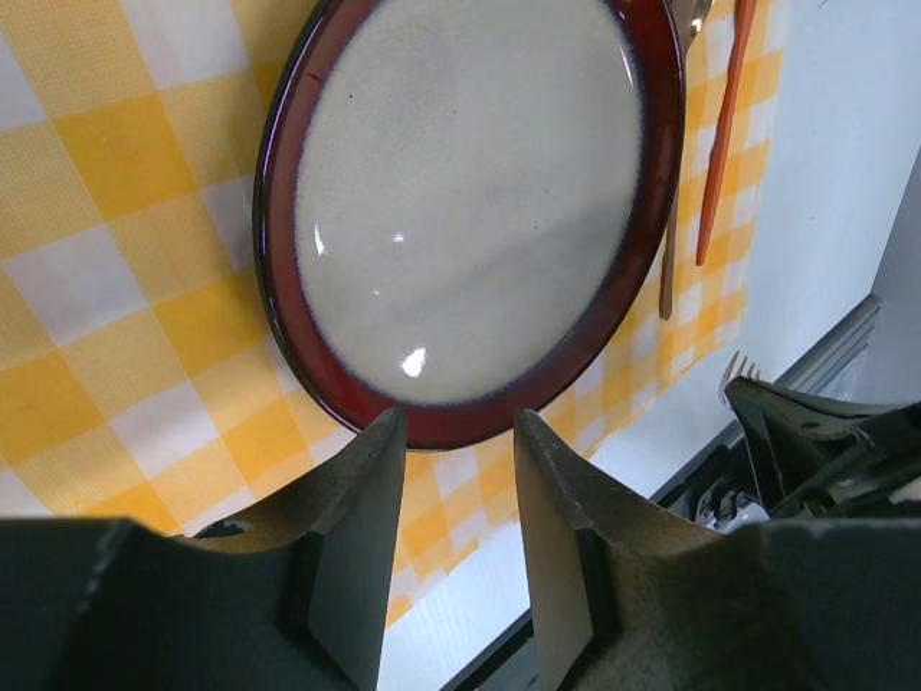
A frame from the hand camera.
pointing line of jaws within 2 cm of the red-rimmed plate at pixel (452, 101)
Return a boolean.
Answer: False
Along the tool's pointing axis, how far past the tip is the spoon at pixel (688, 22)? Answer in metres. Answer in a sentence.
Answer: Looking down the gripper's axis, the fingertips are behind the spoon at pixel (688, 22) by 0.191 m.
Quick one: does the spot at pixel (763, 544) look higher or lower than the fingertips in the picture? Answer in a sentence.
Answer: The spot at pixel (763, 544) is lower in the picture.
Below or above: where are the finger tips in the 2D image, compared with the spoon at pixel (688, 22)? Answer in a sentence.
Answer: The finger tips appear below the spoon at pixel (688, 22) in the 2D image.
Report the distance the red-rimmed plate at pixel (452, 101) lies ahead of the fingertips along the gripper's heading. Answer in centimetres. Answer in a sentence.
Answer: In the pointing direction, the distance still to close between the jaws and the red-rimmed plate at pixel (452, 101) is 10.5 cm.
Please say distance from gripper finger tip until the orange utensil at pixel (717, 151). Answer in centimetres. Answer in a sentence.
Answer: From the fingertips, the distance to the orange utensil at pixel (717, 151) comes to 25.9 cm.
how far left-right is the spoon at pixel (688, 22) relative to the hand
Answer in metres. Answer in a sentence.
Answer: Laterally, the spoon at pixel (688, 22) lies away from the gripper tips by 0.102 m to the right.
